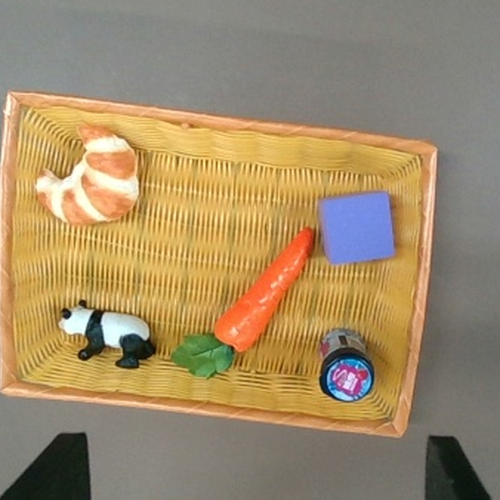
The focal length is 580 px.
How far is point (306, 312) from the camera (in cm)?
59.5
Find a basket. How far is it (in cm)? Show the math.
Position in the image: (231, 187)
Edge pixels: (0, 241), (426, 287)
Size in pixels = √((426 − 0)² + (287 − 241)²) = 428 px
Physical size ≈ 39.5 cm
Depth = focal length × physical size / size in pixels = 580 × 39.5 / 428 = 53.5 cm
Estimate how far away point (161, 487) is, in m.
0.622
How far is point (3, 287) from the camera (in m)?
0.531
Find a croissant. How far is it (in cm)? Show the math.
Position in the image: (99, 191)
Edge pixels: (61, 219), (126, 144)
Size in pixels = √((126 − 61)² + (219 − 144)²) = 99 px
Physical size ≈ 9.5 cm
Depth = focal length × physical size / size in pixels = 580 × 9.5 / 99 = 55.7 cm
